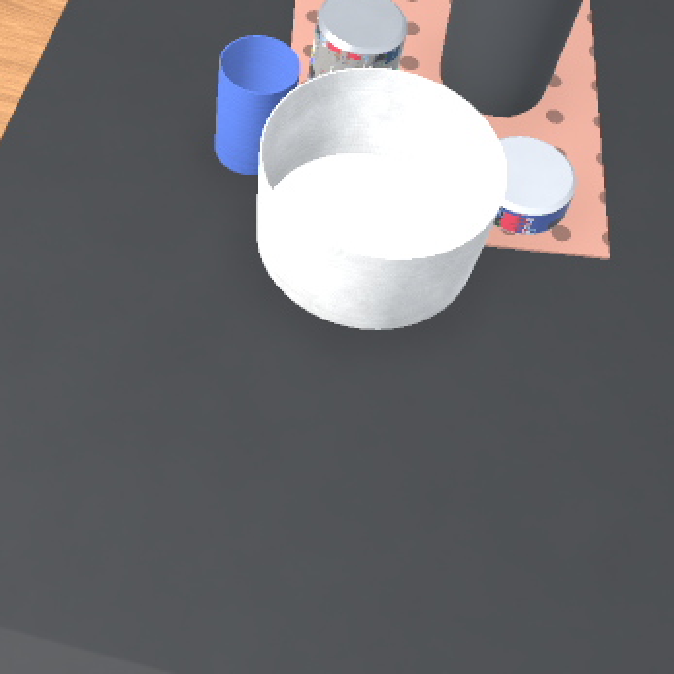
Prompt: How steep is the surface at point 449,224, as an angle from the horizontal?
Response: 0°.

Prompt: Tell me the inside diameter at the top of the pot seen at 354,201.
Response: 18.8 cm.

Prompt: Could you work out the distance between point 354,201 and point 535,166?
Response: 15.4 cm.

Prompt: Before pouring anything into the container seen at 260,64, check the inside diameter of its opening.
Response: 6.1 cm.

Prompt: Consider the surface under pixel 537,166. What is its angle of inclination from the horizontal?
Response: 0°.

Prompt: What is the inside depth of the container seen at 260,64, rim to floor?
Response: 9.8 cm.

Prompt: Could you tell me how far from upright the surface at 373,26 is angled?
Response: 90°.

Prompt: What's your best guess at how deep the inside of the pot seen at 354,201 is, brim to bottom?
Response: 9.7 cm.

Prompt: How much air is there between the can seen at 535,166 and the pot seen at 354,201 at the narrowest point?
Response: 0.9 cm.

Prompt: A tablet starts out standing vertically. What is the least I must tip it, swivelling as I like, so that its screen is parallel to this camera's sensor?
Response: 55°.

